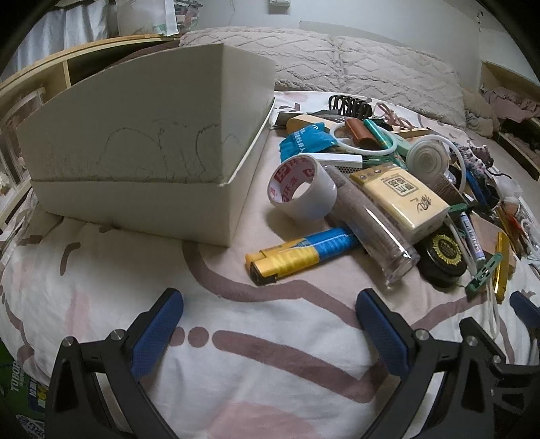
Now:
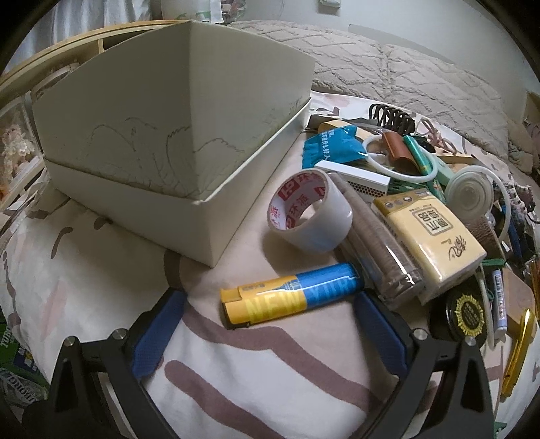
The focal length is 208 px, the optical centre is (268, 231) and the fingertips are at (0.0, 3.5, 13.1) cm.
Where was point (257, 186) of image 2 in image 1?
[249, 176]
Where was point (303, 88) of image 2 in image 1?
[269, 90]
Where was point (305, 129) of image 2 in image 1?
[274, 127]
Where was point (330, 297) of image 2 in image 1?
[335, 251]
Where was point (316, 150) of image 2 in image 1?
[291, 147]
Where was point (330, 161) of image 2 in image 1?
[306, 151]
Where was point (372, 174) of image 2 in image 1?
[344, 155]
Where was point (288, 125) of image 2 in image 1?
[265, 123]
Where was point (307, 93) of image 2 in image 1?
[272, 94]
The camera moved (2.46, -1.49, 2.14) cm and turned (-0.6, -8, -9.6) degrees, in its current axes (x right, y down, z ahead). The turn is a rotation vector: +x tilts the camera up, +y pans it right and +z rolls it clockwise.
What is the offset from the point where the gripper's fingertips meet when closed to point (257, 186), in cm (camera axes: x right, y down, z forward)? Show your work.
Same point in image 1: (249, 176)
Lens distortion: small
With the camera's turn undone = (249, 176) rotated by (0.6, 8, 9.6) degrees = (288, 174)
Disparity in x = 288 - 257 = 31 px
Pixels from centre = 288 - 268 = 20 px
Depth = (focal length * move right - pixels from centre * move ahead) / disparity = (208 * 2.46 - 20 * 2.14) / 31 = (511.68 - 42.8) / 31 = 468.88 / 31 = 15.1 cm
Right of the camera = (x - centre x) * depth / focal length = (257 - 268) * 15.1 / 208 = -0.8 cm
Down from the camera = (y - centre y) * depth / focal length = (186 - 231) * 15.1 / 208 = -3.3 cm
From the fingertips = (right, down, depth) - fingertips = (-0.8, -3.3, 15.1) - (0.0, 3.5, 13.1) = (-0.8, -6.8, 2.0) cm
Is that point where the fingertips would close? no
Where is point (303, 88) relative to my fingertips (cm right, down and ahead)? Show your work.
Same point in image 1: (269, 90)
Lens distortion: too large to triangulate
Estimated depth: about 20.4 cm
Right of the camera: about 4.2 cm
Down from the camera: about -17.2 cm
From the fingertips = (right, down, depth) - fingertips = (4.2, -17.2, 20.4) - (0.0, 3.5, 13.1) = (4.2, -20.7, 7.3) cm
Is that point where the fingertips would close? no
